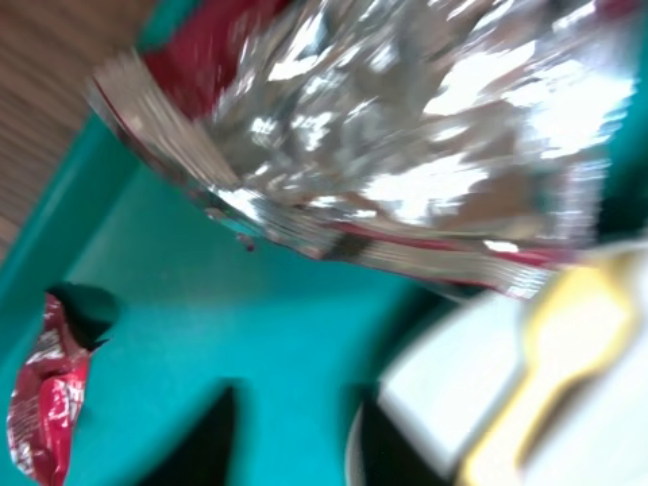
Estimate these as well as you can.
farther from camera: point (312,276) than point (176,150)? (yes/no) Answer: yes
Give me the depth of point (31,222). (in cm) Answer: 13.7cm
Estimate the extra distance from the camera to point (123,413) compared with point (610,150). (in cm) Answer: 4.3cm
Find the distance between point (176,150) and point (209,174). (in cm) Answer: 1.0cm
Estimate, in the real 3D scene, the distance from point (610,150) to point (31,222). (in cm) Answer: 18.1cm
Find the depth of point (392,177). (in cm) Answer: 8.5cm
